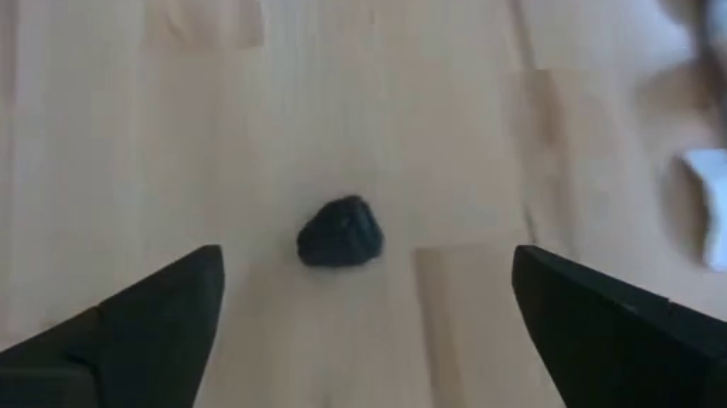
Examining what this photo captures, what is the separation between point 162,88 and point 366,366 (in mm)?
121

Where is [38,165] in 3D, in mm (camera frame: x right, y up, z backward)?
(-111, 13, -150)

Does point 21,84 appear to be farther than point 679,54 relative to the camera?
No

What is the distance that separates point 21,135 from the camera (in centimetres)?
15.1

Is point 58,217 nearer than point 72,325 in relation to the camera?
No

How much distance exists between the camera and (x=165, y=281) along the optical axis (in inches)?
3.38

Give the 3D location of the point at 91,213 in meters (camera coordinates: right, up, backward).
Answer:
(-0.092, -0.003, -0.150)

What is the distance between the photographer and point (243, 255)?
155mm

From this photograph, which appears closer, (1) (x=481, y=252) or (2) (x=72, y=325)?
(2) (x=72, y=325)

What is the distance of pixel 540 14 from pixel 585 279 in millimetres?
142

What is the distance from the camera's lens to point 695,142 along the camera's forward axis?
188 mm

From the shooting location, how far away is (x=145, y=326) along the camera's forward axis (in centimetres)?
7.0

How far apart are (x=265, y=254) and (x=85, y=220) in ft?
0.202

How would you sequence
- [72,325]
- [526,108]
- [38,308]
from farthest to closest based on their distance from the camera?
[526,108]
[38,308]
[72,325]

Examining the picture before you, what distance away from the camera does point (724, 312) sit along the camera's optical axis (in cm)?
17.6

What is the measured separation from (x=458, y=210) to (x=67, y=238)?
0.135 m

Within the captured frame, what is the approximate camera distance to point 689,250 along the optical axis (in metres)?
0.178

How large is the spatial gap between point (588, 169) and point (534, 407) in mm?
88

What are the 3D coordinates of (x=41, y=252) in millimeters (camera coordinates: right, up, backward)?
(-106, -16, -145)

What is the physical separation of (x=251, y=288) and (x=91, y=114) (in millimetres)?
84

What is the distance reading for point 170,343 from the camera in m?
0.078

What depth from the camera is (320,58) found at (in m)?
0.173

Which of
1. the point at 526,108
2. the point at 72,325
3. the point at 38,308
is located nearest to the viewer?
the point at 72,325
